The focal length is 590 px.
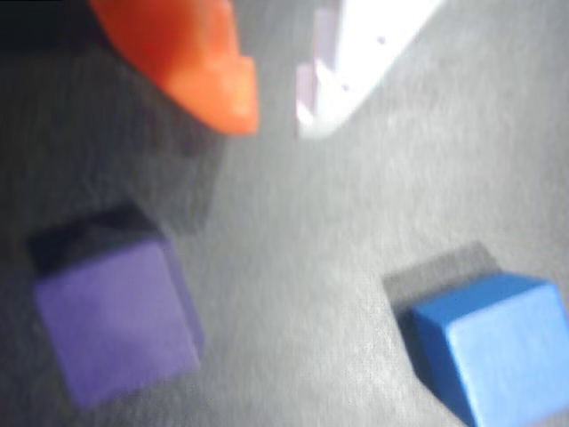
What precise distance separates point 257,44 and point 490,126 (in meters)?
0.07

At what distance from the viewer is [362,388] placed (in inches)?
5.92

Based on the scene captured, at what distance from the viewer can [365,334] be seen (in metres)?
0.15

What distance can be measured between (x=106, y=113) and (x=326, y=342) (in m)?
0.08

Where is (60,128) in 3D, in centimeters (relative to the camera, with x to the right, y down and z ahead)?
(-6.2, -2.1, 14.3)

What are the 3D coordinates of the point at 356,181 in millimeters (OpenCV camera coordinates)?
(13, -8, 151)

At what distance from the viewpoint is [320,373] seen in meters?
0.15

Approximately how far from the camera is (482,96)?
0.504ft

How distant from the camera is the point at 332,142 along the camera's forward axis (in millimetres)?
150

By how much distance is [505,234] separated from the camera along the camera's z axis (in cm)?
15.4

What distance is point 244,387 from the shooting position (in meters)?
0.15

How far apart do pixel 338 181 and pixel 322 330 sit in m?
0.04

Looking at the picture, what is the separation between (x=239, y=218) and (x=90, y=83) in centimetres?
5.1

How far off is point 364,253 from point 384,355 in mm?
27

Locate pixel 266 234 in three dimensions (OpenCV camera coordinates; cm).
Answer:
(-1.0, 0.6, 14.9)

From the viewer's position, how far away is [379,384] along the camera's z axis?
151 millimetres

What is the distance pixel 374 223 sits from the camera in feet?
0.49

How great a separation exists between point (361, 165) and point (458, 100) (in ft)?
0.10
